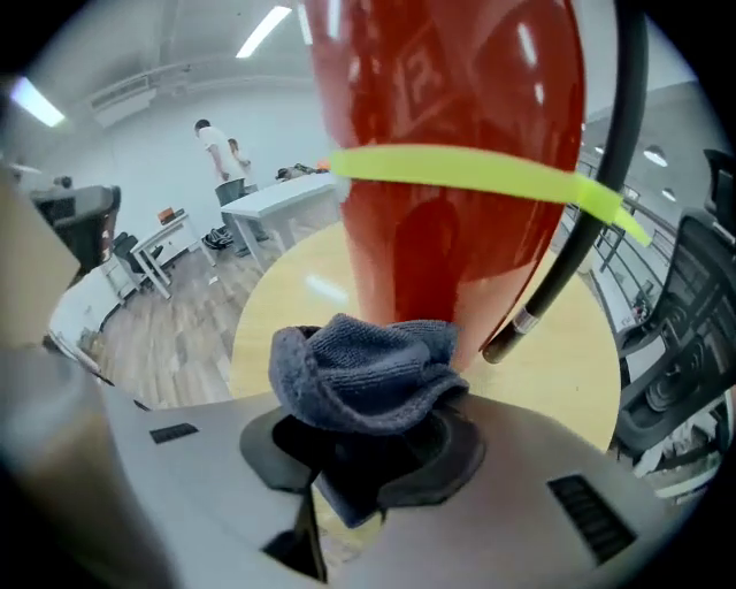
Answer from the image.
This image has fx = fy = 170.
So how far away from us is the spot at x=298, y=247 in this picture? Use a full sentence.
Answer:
The camera is separated from the spot at x=298, y=247 by 37.0 cm.
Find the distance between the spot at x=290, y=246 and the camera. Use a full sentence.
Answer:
In camera coordinates, the spot at x=290, y=246 has a depth of 64.0 cm.
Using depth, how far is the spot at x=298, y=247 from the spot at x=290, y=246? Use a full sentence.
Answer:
The spot at x=298, y=247 and the spot at x=290, y=246 are 31.5 cm apart.
